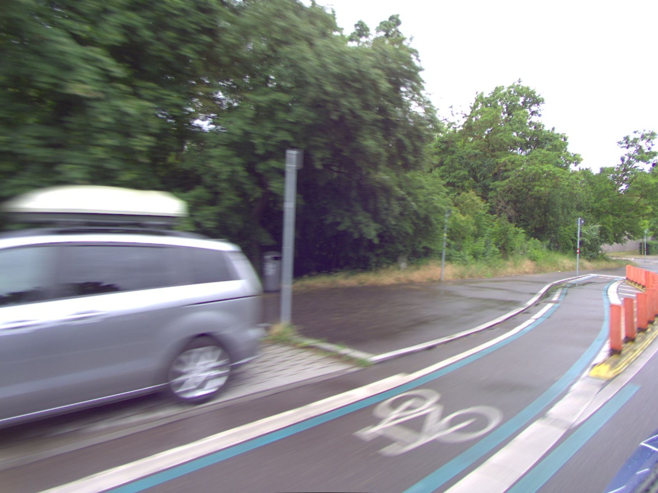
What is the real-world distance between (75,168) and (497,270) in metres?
17.2

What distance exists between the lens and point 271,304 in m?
8.82

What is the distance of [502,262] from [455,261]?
3.79 metres

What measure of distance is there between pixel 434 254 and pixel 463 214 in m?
2.29

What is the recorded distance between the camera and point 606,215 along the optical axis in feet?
102

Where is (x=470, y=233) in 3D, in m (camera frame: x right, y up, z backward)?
(6.56, 0.58, -18.94)

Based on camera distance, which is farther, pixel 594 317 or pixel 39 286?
pixel 594 317

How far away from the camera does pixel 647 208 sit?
3241cm

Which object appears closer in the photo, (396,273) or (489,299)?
(489,299)

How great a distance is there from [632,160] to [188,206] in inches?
1411

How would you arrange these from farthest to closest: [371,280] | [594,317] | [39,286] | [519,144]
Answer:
[519,144], [371,280], [594,317], [39,286]

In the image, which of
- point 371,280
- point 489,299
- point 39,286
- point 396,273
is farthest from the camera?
point 396,273

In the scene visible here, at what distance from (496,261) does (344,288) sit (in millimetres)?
11197

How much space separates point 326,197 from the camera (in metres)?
12.5

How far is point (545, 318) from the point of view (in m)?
8.38

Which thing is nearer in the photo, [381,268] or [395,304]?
[395,304]

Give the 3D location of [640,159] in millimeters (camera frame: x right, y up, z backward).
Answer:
(24379, 6572, -32053)

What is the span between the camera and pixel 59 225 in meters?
4.02

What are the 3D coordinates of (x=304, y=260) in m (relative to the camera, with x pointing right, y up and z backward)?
(-0.95, -0.53, -16.09)

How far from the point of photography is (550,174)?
87.3 ft

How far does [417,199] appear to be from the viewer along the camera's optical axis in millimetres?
13924

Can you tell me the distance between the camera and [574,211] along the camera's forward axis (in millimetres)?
28557

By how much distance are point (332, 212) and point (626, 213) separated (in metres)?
29.6
